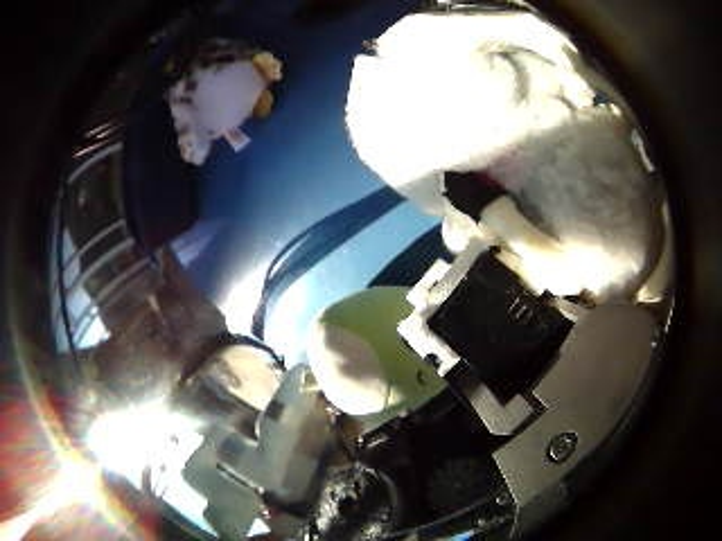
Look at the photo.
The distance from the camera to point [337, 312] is 4.5 inches.
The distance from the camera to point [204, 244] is 8.8 inches.
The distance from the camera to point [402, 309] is 4.0 inches.
